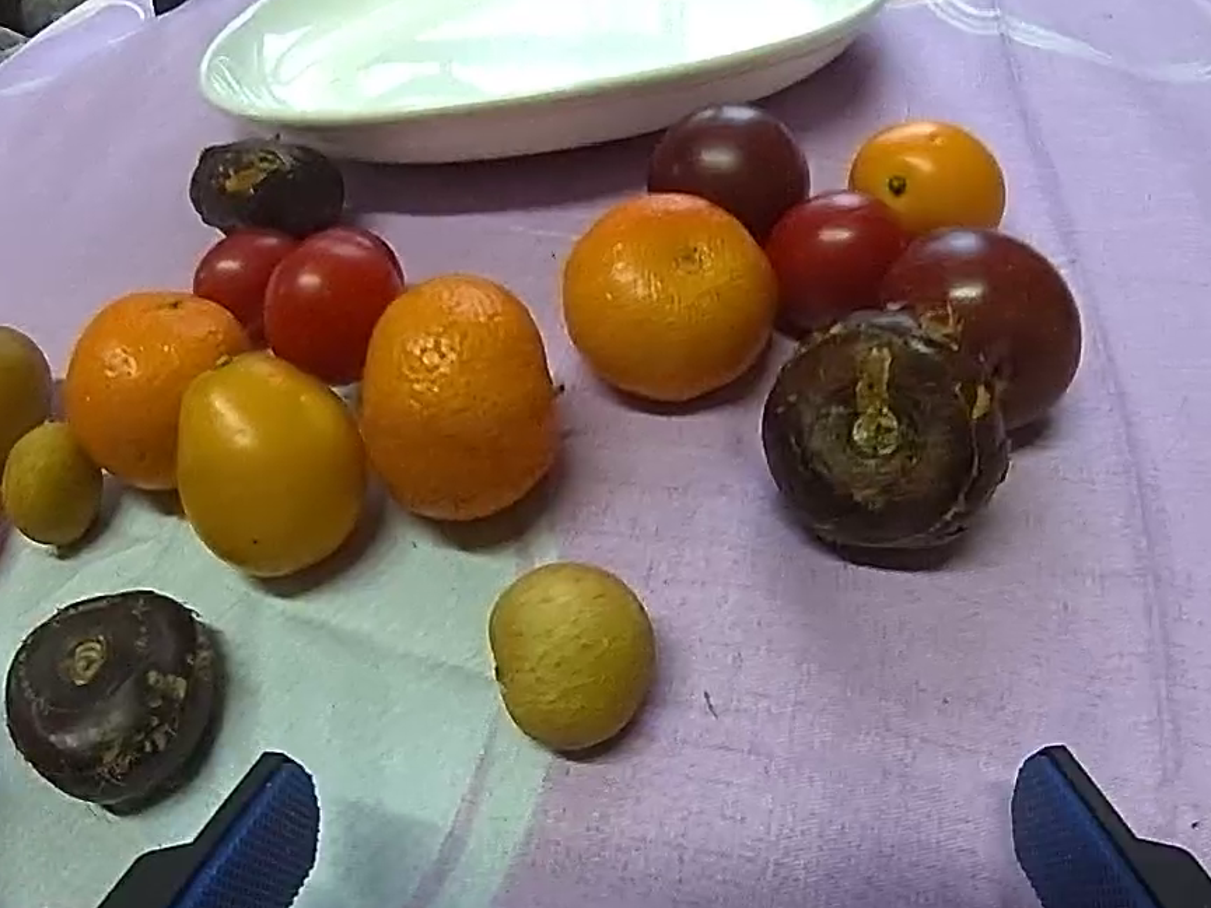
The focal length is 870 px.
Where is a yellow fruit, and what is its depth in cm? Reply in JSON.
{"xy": [574, 645], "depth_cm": 12.3}
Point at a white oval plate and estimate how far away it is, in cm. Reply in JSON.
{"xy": [590, 20], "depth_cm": 29.9}
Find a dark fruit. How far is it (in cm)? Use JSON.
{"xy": [115, 689], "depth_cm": 12.3}
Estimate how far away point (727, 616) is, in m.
0.146
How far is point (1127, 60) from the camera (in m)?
0.262
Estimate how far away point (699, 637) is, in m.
0.144
